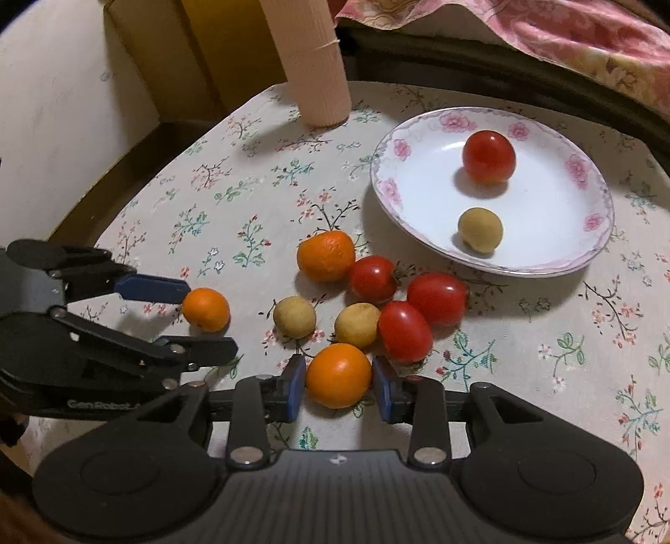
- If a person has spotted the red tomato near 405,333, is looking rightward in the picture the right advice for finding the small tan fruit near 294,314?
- No.
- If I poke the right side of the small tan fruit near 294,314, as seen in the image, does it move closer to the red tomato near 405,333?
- No.
